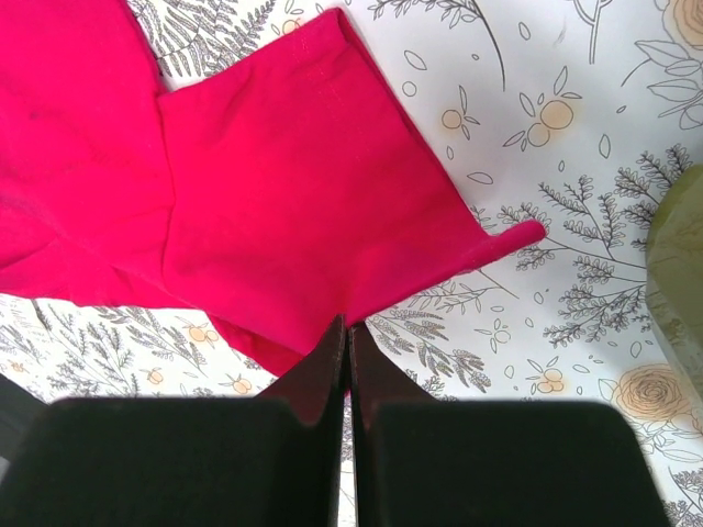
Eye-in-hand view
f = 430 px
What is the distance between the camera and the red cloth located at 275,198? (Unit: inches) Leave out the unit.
8.7
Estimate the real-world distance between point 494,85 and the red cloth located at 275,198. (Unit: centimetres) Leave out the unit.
11.4
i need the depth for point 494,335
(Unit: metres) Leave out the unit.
0.232
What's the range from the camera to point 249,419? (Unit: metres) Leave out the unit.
0.033
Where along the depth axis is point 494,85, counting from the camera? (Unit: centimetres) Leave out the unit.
17.7
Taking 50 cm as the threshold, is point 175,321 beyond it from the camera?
No.
